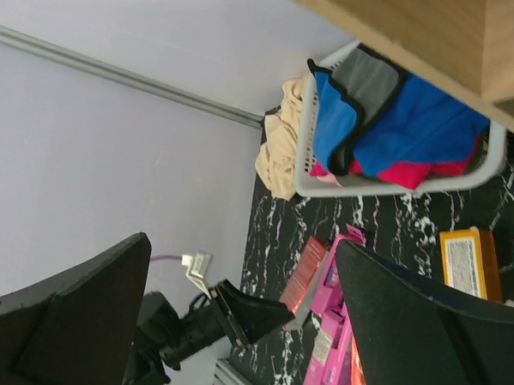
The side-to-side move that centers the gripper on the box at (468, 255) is 283 mm to the right.
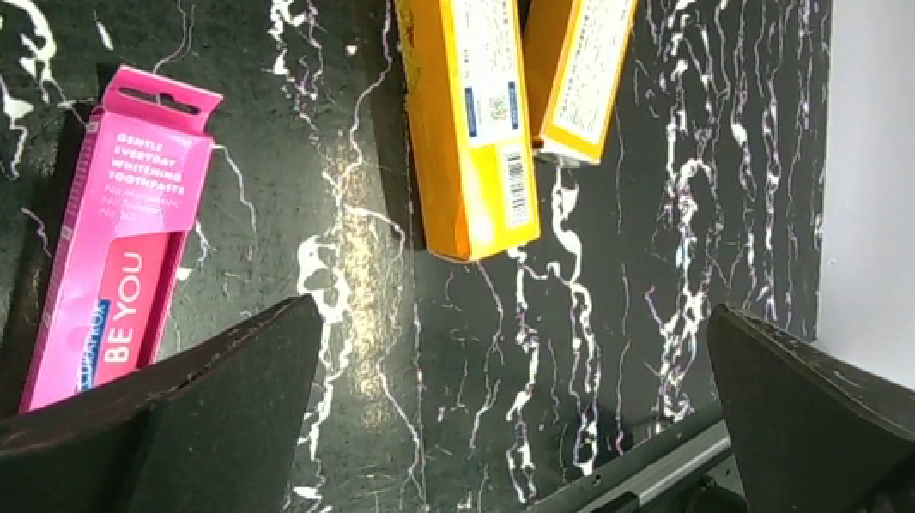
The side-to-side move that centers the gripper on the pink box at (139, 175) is 133 mm to the left.
